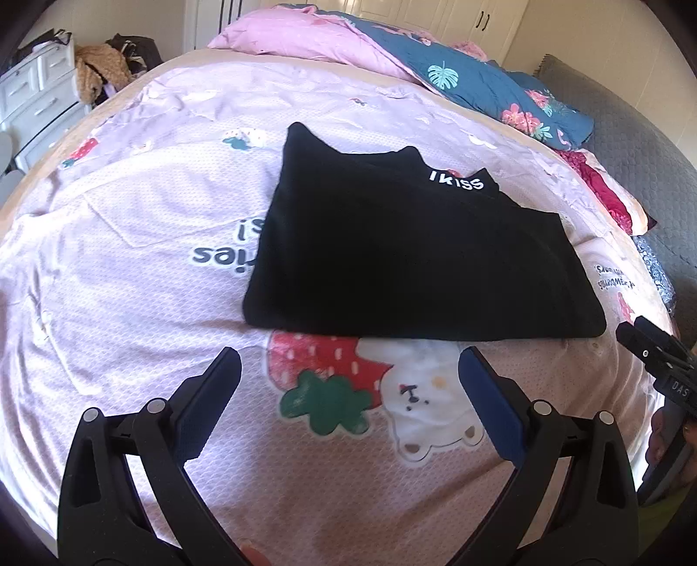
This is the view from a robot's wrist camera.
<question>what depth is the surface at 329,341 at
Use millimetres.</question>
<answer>180 millimetres</answer>
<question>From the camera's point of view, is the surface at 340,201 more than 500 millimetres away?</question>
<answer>no</answer>
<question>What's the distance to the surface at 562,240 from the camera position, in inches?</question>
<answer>12.2 inches</answer>
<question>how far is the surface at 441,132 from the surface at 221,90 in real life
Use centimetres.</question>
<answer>43.7 centimetres</answer>
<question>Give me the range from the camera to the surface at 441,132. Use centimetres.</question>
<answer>46.0 centimetres</answer>
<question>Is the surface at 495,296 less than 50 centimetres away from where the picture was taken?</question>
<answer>yes</answer>
